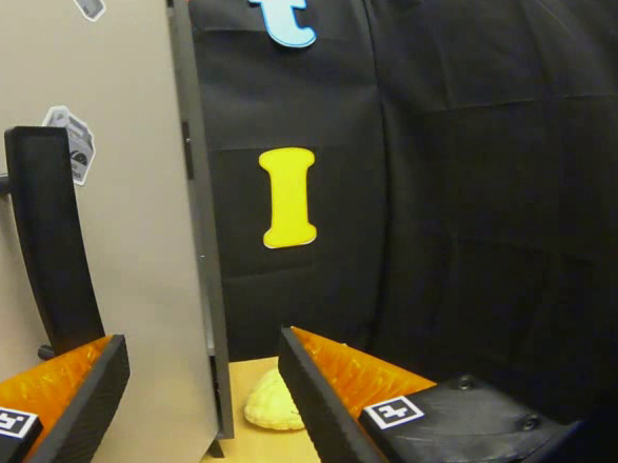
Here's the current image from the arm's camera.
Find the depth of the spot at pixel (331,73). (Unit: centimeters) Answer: 89.9 centimeters.
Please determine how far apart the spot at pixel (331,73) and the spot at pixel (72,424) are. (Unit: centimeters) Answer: 102.8 centimeters.
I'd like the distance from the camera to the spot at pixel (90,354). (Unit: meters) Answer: 0.109 meters.
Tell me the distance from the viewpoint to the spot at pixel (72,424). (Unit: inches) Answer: 2.6 inches.
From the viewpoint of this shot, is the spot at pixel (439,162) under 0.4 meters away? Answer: Nope.
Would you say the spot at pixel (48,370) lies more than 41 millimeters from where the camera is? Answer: Yep.
